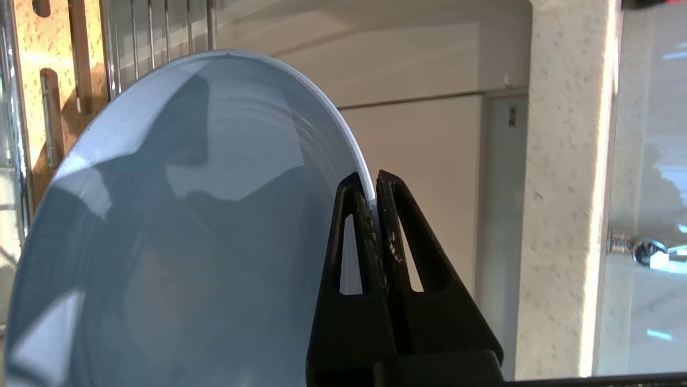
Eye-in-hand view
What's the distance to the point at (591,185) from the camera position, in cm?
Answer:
The point at (591,185) sits about 20.1 centimeters away.
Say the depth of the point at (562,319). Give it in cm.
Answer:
Roughly 22.0 centimeters from the viewpoint.
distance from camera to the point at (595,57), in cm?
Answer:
Roughly 19.5 centimeters from the viewpoint.
